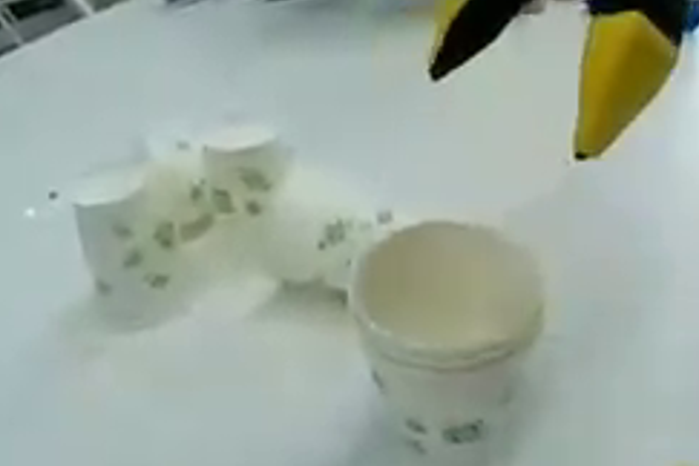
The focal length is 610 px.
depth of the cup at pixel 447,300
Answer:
Approx. 23.9 cm.
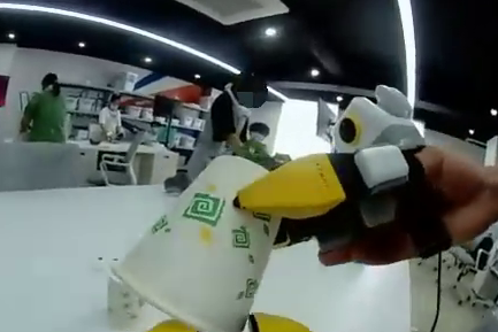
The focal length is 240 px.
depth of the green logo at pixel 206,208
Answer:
Approx. 10.8 cm.
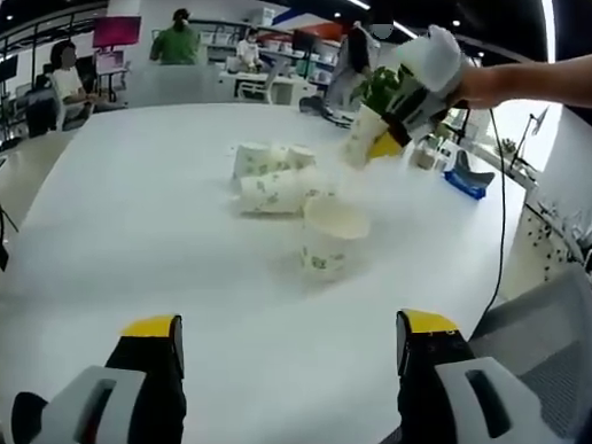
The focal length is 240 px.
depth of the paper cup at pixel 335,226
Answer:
Approx. 25.6 cm.
